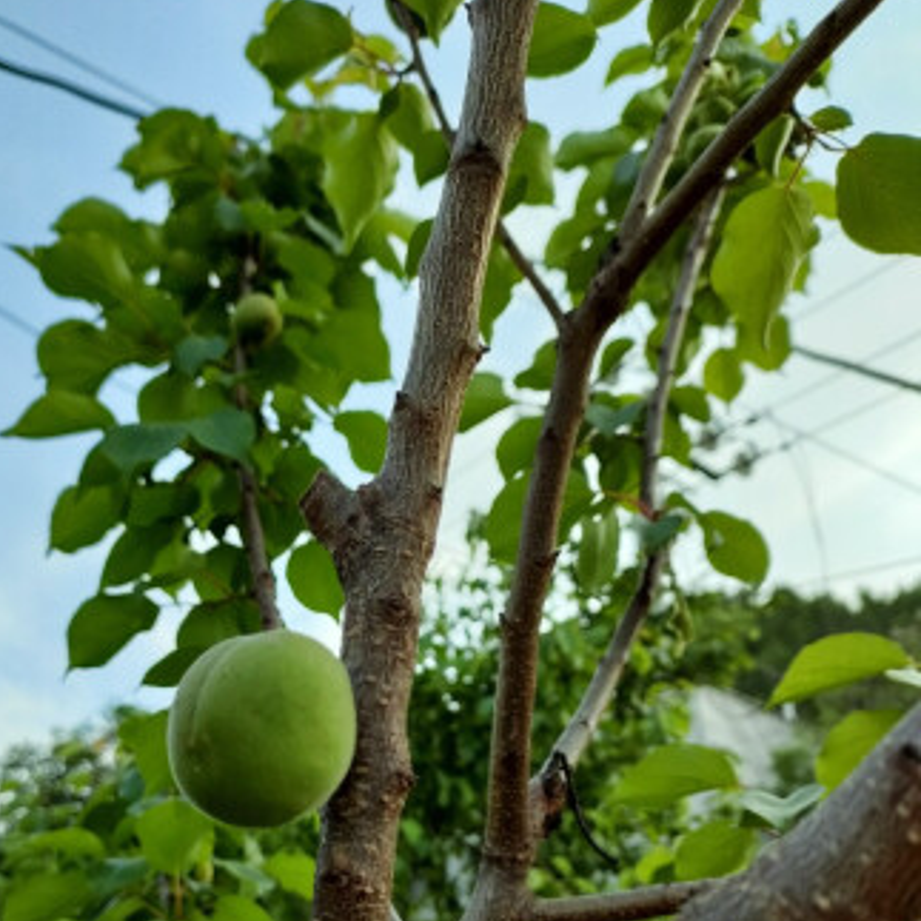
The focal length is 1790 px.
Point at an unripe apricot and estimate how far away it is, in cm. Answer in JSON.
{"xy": [260, 728], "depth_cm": 37.5}
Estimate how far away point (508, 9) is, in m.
0.413
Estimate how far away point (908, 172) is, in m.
0.490
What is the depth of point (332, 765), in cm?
37.0
